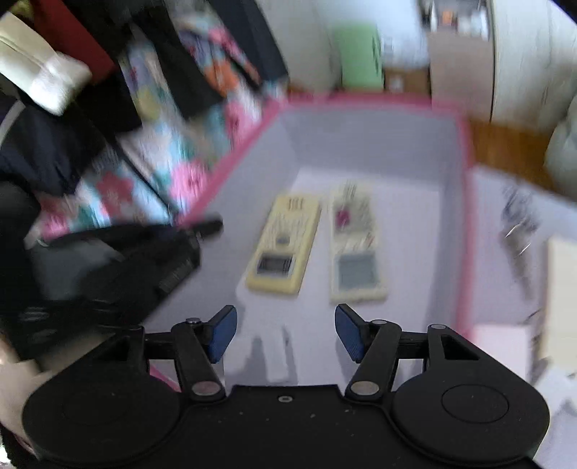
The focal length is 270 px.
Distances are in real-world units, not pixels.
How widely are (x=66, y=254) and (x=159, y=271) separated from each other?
0.267ft

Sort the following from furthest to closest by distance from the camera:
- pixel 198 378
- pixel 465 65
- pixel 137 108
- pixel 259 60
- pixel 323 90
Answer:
pixel 323 90, pixel 465 65, pixel 259 60, pixel 137 108, pixel 198 378

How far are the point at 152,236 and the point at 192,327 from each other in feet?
0.388

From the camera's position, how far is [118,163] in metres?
0.638

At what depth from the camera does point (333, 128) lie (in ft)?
0.893

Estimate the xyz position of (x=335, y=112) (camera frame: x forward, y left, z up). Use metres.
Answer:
(0.253, -0.050, 0.145)

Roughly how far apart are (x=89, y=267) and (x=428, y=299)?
0.254 metres

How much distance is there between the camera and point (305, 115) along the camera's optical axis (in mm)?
272

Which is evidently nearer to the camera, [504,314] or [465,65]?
[504,314]

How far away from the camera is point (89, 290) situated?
10.7cm

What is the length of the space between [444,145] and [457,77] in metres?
1.690

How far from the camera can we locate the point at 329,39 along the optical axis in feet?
5.543

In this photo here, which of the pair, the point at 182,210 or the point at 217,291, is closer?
the point at 217,291

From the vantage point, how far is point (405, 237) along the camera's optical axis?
25.1 cm

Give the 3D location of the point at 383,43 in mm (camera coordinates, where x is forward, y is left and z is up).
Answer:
(1382, -673, 1454)

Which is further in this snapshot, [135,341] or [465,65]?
[465,65]

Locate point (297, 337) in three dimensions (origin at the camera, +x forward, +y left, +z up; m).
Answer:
(0.232, -0.009, -0.078)

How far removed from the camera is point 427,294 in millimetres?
211

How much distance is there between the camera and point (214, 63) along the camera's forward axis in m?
0.767

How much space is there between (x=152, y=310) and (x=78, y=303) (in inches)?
1.58

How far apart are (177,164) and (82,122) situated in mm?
369

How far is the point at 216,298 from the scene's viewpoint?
256 mm

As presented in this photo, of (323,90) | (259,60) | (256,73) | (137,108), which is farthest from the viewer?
(323,90)
